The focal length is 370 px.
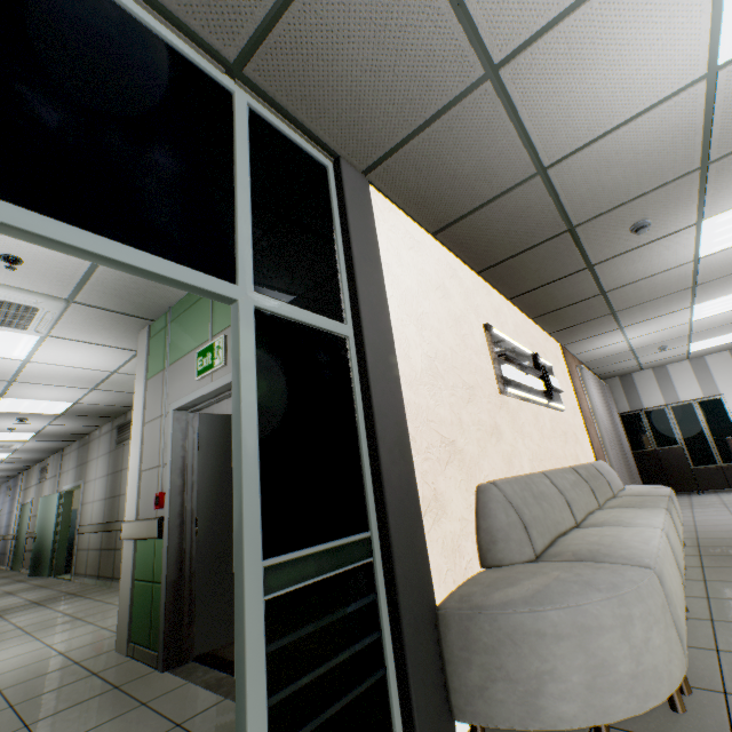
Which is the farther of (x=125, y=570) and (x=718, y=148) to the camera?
(x=125, y=570)

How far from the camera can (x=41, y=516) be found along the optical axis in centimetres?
1016

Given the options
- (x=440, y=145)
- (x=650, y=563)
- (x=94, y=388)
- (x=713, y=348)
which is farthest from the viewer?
(x=713, y=348)

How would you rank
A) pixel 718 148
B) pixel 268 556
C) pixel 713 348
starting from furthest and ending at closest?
pixel 713 348 > pixel 718 148 > pixel 268 556

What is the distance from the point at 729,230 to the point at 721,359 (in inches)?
296

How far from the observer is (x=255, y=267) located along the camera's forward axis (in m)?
1.72

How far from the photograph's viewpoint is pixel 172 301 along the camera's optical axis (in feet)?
12.8

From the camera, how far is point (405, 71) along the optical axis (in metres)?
2.01

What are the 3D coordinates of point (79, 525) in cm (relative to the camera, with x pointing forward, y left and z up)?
(845, 662, -369)

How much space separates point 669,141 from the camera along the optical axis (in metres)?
2.69

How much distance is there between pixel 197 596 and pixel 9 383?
486cm

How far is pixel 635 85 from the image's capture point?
2248 mm

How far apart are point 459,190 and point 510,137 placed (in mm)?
501

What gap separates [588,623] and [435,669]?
71 cm

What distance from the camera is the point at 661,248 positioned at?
4133 mm

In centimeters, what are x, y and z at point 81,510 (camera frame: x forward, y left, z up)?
(865, 672, -342)

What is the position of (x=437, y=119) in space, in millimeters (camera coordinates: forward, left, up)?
(2307, -451, 1553)

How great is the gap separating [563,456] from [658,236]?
2755 millimetres

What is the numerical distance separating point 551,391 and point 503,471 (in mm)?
2172

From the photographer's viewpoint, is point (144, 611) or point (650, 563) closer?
point (650, 563)

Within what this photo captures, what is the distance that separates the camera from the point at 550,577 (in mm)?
1808

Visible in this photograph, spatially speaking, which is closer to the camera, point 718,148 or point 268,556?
point 268,556

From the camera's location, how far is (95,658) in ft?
11.0
